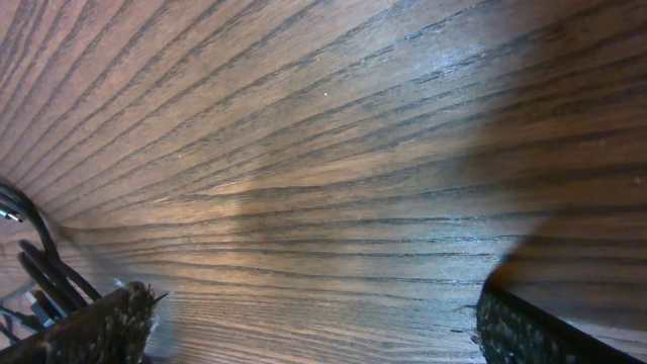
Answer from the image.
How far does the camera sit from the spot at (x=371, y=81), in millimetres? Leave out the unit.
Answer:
85
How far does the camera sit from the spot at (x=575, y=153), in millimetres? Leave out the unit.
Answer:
72
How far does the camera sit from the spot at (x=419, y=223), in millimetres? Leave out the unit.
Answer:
96
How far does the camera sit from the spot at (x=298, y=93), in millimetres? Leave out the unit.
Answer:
95
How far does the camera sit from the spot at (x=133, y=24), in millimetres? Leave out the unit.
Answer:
112
